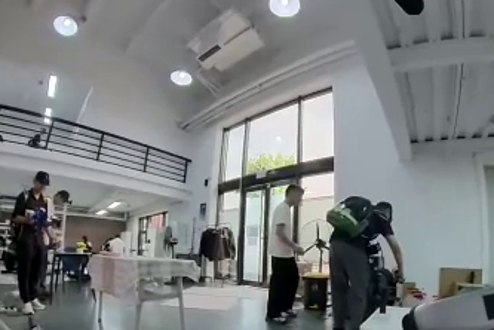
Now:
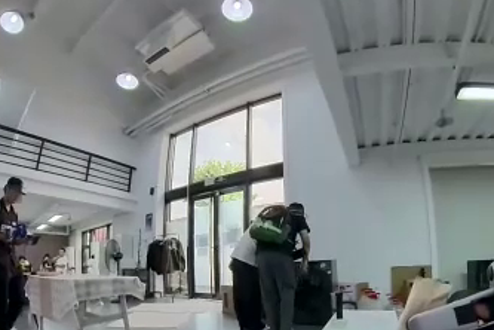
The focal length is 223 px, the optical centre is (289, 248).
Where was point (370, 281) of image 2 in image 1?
[417, 281]
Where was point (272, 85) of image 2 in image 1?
[322, 79]
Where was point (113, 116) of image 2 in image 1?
[169, 111]
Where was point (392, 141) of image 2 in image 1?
[446, 137]
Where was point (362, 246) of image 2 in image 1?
[411, 244]
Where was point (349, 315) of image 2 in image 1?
[392, 311]
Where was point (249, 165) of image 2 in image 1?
[300, 159]
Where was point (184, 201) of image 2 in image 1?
[237, 192]
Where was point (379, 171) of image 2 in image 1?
[432, 168]
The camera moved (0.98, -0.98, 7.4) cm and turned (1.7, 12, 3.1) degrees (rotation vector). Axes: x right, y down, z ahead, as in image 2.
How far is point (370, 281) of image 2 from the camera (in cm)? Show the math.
In image 1: (417, 281)
Lens distortion: too large to triangulate
Estimated depth ≈ 332.3 cm
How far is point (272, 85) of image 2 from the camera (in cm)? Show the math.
In image 1: (322, 79)
Lens distortion: too large to triangulate
Estimated depth ≈ 404.8 cm
